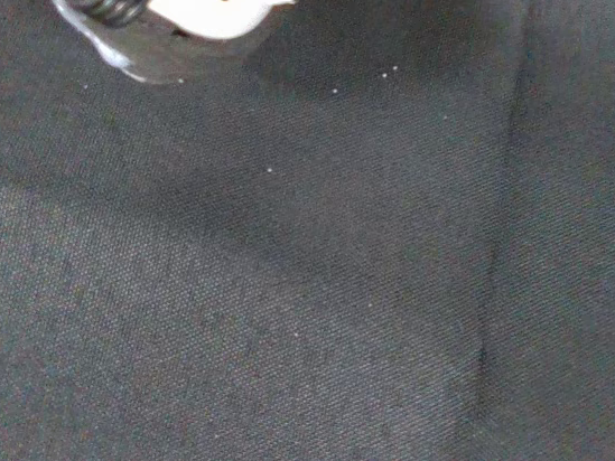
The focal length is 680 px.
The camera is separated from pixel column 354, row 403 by 14.7 centimeters.
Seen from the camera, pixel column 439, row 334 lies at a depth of 15.3 centimeters.
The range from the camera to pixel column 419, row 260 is 15.7 centimeters.
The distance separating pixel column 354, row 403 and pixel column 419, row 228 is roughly 4.2 centimeters.
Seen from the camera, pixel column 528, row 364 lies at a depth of 15.6 centimeters.
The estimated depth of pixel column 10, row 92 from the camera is 14.9 centimeters.
